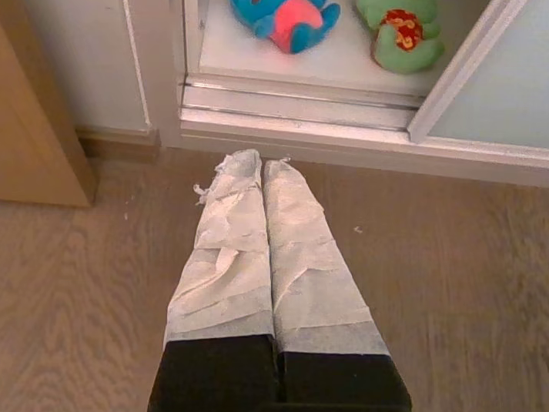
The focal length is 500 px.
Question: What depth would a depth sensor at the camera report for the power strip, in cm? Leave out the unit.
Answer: power strip not found

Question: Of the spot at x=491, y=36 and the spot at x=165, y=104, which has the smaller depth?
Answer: spot at x=491, y=36

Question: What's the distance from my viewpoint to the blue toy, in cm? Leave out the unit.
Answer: 78.1

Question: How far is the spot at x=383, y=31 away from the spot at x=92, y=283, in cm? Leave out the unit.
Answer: 59.5

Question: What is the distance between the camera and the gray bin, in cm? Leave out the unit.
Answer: no gray bin visible

